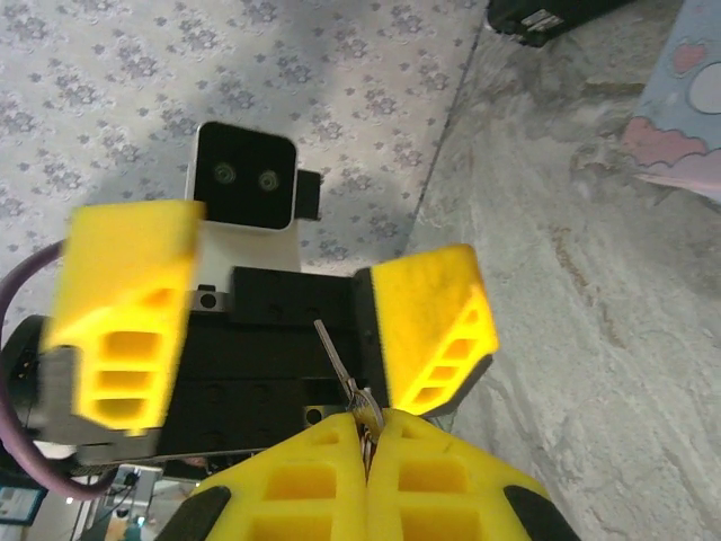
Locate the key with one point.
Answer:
[335, 358]

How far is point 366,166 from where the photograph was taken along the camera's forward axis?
64.9cm

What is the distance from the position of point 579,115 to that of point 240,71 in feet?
1.420

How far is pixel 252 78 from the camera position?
590 mm

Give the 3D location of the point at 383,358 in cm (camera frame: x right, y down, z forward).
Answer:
(0.7, 2.8, 14.0)

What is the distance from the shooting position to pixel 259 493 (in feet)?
0.208

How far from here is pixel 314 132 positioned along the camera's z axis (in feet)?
2.046

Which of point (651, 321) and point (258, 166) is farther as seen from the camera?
point (651, 321)

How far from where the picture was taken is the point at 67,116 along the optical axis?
565mm

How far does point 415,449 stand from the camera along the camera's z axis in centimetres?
7.5

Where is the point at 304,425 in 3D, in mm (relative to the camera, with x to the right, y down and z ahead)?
(-20, 55, 155)

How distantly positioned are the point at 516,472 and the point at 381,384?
7.5cm

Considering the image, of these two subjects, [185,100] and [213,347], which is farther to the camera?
[185,100]

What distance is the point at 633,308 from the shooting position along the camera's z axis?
266 mm

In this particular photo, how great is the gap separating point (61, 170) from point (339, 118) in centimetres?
38.1

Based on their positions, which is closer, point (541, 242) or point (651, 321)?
point (651, 321)

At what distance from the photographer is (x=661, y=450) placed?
0.228m

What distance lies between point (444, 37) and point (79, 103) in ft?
1.630
